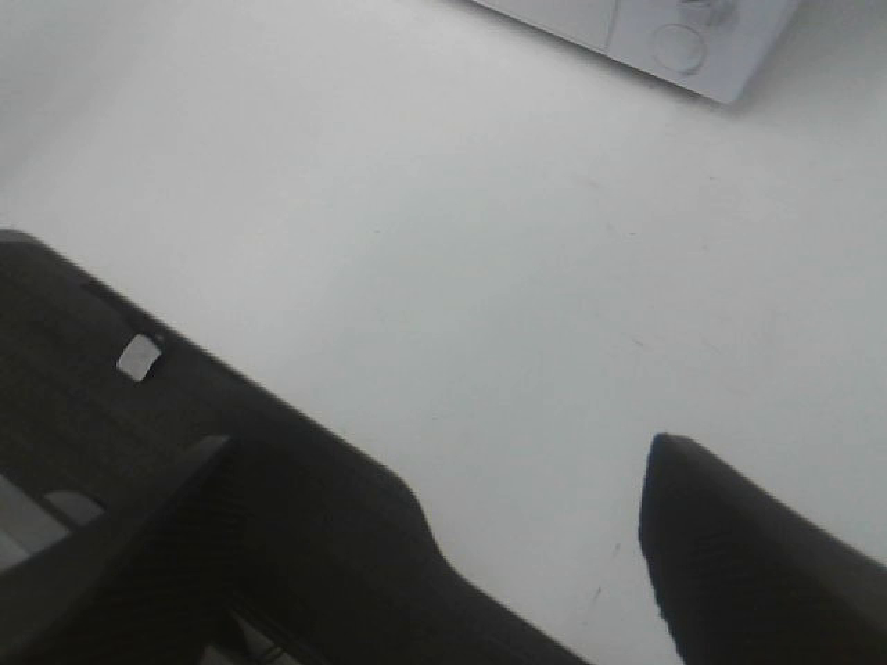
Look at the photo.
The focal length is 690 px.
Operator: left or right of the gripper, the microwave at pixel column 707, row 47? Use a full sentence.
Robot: Relative to the end effector, the microwave at pixel column 707, row 47 falls on the right.
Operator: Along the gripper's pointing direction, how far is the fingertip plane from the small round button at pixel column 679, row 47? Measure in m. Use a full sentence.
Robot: Along where the gripper points, the separation between its tips and the small round button at pixel column 679, row 47 is 0.372 meters.
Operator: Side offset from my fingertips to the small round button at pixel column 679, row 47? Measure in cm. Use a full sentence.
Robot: The lateral offset of the small round button at pixel column 679, row 47 from the gripper fingertips is 15.9 centimeters right.
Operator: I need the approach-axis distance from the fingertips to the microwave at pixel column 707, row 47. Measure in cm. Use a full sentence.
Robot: In the gripper's forward direction, the gap from the tips to the microwave at pixel column 707, row 47 measures 36.0 centimeters.
